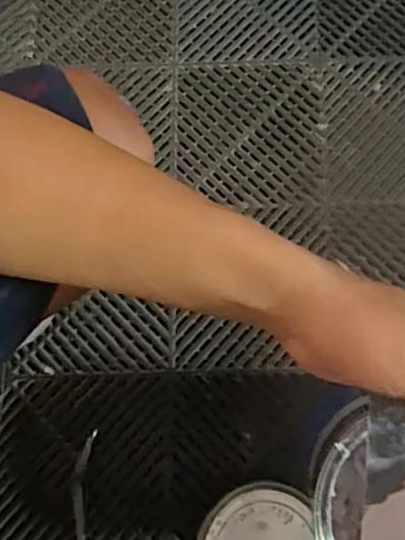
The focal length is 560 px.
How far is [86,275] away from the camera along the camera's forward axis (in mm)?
320

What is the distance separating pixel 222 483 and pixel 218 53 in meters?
0.536

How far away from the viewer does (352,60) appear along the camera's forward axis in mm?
717

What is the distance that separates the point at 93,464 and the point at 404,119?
22.79 inches

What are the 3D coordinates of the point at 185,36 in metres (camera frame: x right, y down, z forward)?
(-0.024, -0.329, 0.747)

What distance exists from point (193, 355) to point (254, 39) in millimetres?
424

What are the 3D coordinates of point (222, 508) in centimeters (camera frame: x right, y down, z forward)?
(2.9, 25.7, 70.6)

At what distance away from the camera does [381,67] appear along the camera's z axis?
713mm

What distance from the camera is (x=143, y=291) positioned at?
32.4cm

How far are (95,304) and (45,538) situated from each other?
25.9 centimetres

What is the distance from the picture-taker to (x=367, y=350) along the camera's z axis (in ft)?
0.931

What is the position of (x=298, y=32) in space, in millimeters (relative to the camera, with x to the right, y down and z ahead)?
(134, -331, 724)

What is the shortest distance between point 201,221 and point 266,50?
20.35 inches

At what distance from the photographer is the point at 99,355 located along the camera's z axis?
0.743m

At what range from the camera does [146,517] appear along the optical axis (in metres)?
0.730

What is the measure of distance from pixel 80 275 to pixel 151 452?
1.534ft

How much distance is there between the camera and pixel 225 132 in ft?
2.410

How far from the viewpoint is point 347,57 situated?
71.7cm

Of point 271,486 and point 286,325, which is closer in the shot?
point 286,325
